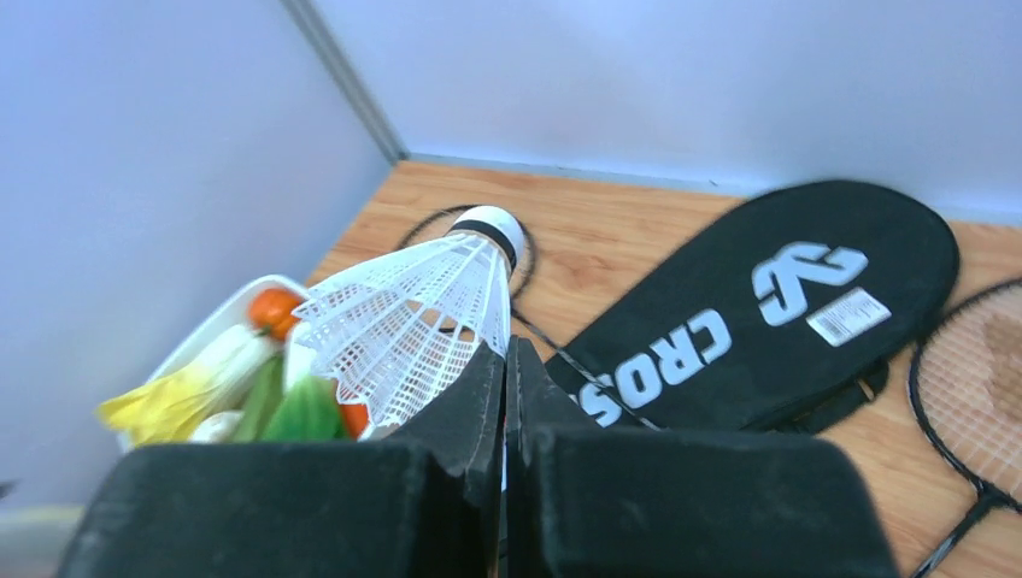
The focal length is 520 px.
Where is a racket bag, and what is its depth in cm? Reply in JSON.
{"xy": [746, 342], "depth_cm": 50.8}
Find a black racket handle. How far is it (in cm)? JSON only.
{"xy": [988, 502], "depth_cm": 37.2}
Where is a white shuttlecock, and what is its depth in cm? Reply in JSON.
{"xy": [403, 313], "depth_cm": 15.0}
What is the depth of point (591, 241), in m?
0.66
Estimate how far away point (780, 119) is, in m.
0.55
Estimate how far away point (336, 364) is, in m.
0.15
